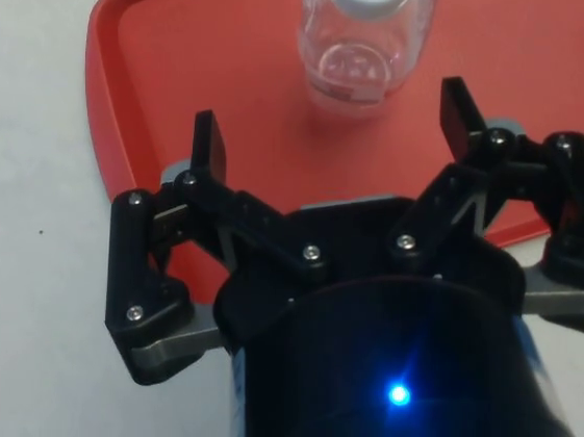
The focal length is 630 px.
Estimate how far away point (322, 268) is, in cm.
13.6
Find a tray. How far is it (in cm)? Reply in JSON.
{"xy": [157, 52], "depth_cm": 47.0}
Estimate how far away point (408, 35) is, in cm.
26.7
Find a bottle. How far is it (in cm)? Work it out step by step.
Position in the image: (365, 30)
Edges: (301, 19), (428, 31)
Span in the image = sqrt((428 - 301)**2 + (31 - 19)**2) = 128 px
Actual span ~ 5.6 cm
Depth = focal length * actual span / span in the image = 630 * 5.6 / 128 = 27.6 cm
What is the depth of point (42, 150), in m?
0.486
